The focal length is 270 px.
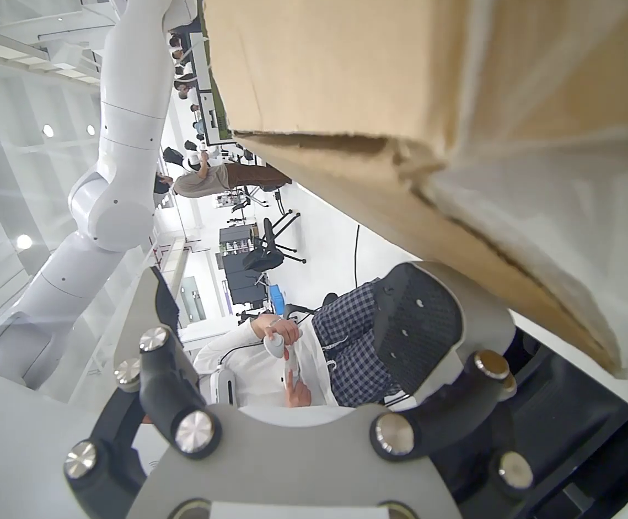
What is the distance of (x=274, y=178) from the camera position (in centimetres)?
309.1

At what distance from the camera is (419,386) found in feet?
0.331

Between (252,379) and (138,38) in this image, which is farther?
(252,379)

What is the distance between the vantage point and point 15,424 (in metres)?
0.238

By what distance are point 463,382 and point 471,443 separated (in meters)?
0.020

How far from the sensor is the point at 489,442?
72mm

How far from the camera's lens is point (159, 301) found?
0.095 meters

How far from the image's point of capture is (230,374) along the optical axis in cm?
87.2

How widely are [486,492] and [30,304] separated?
21.91 inches

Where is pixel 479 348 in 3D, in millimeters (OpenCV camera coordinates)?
(47, 26, 76)

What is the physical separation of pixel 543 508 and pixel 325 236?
2.207 metres

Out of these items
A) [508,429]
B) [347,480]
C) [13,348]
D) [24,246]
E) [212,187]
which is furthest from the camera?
[24,246]

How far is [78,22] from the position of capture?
3.782m

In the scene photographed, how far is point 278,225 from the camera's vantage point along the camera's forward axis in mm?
3695

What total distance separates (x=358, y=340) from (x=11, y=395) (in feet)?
2.467

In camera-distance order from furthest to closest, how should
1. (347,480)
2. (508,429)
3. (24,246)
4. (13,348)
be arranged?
(24,246)
(13,348)
(508,429)
(347,480)

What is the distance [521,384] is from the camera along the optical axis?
1.656 feet

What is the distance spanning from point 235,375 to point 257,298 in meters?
4.538

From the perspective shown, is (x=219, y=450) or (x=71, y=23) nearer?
(x=219, y=450)

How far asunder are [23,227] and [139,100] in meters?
5.286

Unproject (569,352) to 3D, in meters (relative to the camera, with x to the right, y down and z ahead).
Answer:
(0.157, 0.057, 0.158)

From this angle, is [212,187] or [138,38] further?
[212,187]

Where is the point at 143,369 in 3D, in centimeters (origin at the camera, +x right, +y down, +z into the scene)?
(-4.8, 3.1, 7.1)
